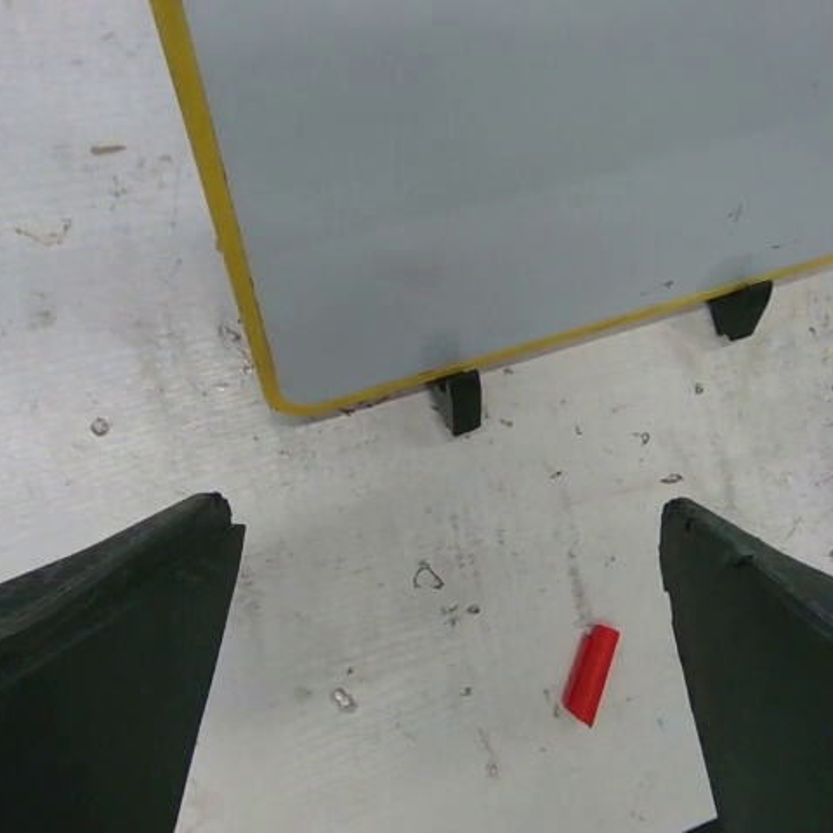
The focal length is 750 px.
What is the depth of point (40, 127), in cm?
29.0
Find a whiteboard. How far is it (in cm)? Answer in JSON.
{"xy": [521, 169], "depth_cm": 21.9}
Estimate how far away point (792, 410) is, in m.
0.366
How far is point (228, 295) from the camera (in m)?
0.303
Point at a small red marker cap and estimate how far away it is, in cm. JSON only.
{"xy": [599, 641], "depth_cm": 32.6}
